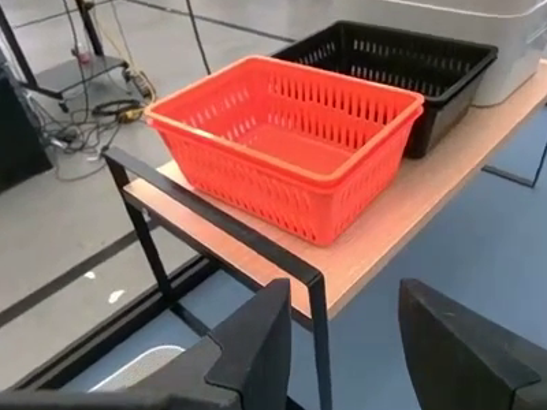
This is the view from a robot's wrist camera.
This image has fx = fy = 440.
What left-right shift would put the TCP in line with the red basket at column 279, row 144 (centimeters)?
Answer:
That's 3.1 centimeters to the left.
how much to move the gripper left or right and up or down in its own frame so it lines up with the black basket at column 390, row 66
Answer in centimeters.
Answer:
It's 6.9 centimeters to the right and 5.1 centimeters up in the gripper's frame.
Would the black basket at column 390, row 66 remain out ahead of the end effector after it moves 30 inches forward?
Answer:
No
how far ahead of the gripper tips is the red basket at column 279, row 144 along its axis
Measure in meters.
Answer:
Estimated 0.265 meters.
